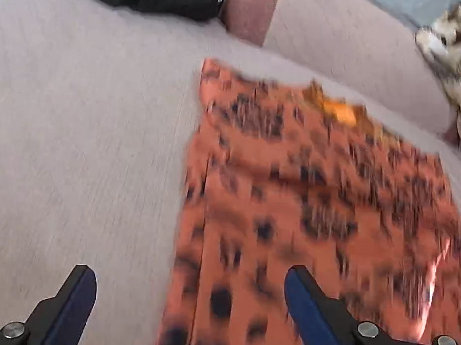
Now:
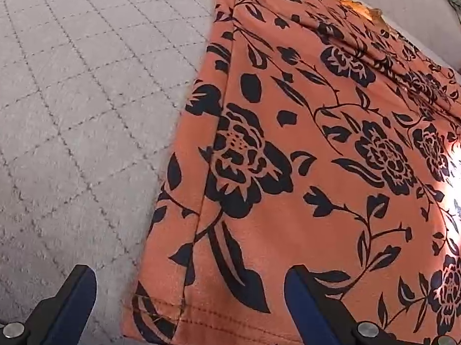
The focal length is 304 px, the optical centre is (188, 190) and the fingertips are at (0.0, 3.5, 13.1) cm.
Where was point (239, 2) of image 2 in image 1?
[212, 168]
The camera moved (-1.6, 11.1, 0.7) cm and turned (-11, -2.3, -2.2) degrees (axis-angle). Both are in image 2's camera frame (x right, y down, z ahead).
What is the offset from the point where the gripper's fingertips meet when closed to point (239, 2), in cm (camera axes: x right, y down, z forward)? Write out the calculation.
Match in image 1: (212, 168)
Lens distortion: too large to triangulate
Depth: about 25.0 cm
Right of the camera: about 5.0 cm
Down from the camera: about -18.1 cm
From the fingertips = (right, down, depth) - fingertips = (5.0, -18.1, 25.0) - (0.0, 3.5, 13.1) = (5.0, -21.6, 11.9) cm
Between the fingers? no
